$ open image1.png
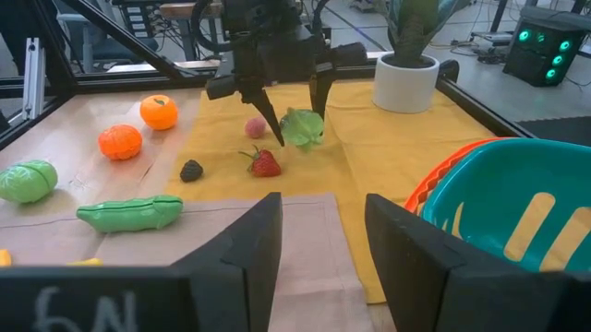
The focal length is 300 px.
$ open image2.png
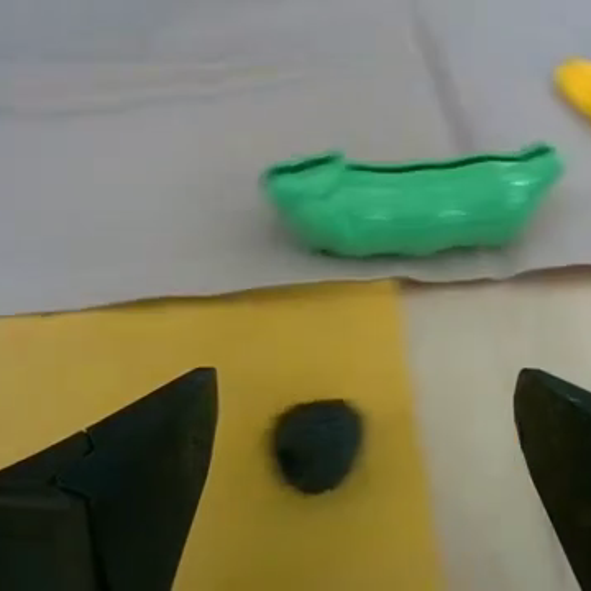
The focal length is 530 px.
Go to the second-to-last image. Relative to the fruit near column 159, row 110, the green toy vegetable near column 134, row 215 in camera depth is closer.
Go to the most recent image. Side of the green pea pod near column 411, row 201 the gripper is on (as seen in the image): left
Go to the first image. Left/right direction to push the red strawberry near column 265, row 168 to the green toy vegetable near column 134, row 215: left.
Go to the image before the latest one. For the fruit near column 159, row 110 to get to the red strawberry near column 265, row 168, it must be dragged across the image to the right.
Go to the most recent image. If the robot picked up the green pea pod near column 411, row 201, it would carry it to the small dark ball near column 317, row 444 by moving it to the left in the frame.
